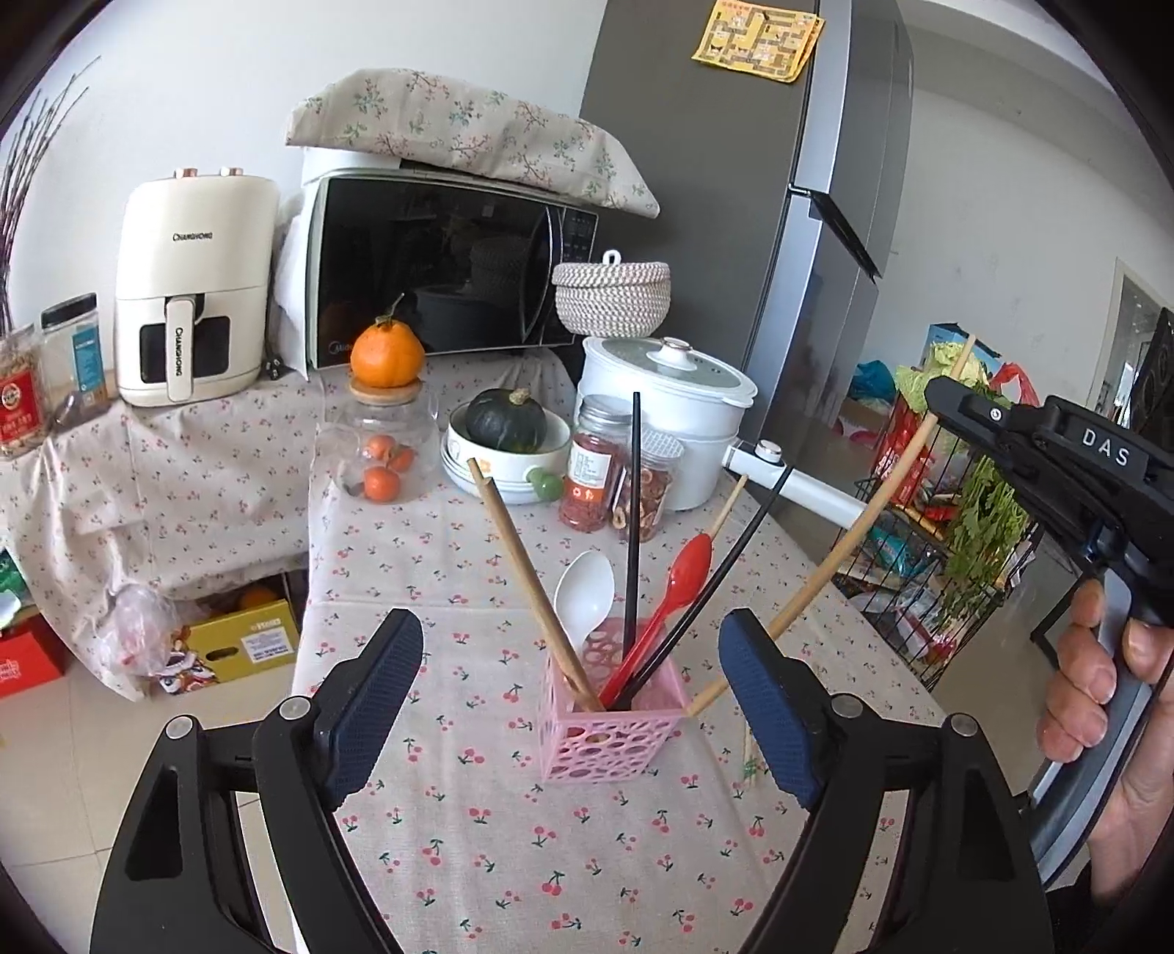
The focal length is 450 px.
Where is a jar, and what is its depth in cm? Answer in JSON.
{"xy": [596, 459], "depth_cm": 48.5}
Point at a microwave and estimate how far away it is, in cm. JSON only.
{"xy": [450, 249], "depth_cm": 53.8}
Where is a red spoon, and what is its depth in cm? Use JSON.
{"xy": [690, 568], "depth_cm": 25.6}
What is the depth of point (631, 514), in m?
0.26
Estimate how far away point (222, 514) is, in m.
0.48
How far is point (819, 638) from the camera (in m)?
0.43
